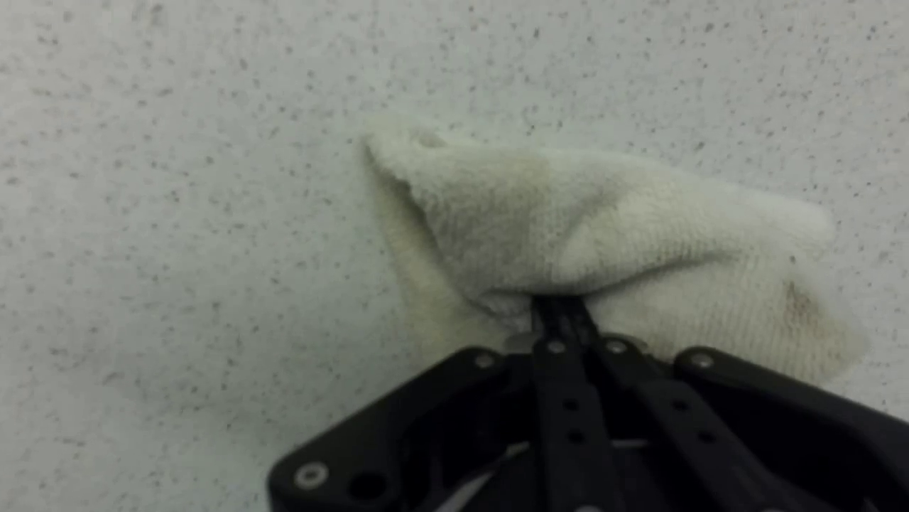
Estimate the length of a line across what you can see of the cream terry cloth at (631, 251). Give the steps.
Real size ~ 12.9 cm
Opposite edges: (387, 239), (816, 261)
Size in pixels = sqrt((816 - 387)**2 + (261 - 239)**2) = 430 px
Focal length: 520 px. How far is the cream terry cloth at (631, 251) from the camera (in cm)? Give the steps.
Distance = focal length * real size / size in pixels = 520 * 12.9 / 430 = 15.6 cm
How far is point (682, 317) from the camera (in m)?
0.152
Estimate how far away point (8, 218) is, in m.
0.145
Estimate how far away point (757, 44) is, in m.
0.158
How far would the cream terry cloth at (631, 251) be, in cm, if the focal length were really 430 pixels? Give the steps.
Distance = focal length * real size / size in pixels = 430 * 12.9 / 430 = 12.9 cm
